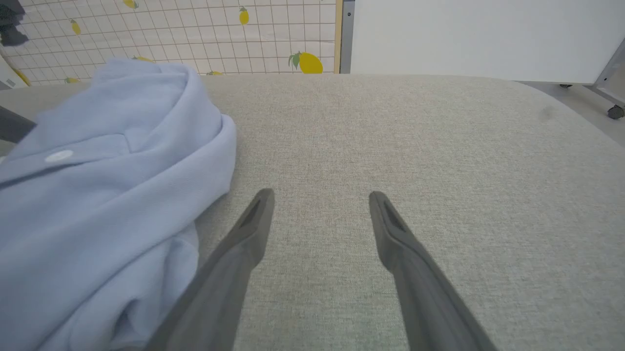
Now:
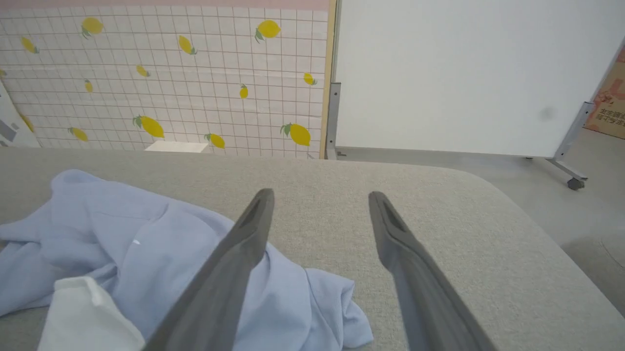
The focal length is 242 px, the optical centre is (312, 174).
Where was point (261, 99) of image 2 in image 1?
[265, 24]
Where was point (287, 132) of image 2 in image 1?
[296, 64]
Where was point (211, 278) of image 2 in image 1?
on the gripper
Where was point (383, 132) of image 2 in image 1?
[404, 60]
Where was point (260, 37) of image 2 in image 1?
out of view
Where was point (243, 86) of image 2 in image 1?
[242, 8]
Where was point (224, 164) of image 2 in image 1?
[228, 80]
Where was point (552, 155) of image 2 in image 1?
[593, 81]
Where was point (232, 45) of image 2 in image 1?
out of view
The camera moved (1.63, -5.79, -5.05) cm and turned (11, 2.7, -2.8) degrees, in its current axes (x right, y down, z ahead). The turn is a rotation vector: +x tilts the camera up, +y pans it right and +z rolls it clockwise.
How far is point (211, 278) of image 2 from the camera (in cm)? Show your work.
In image 1: it moves with the camera, so can't triangulate
Estimated depth ≈ 6.5 cm
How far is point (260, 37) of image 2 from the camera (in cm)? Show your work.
In image 1: out of view, so can't triangulate
Estimated depth ≈ 77.4 cm
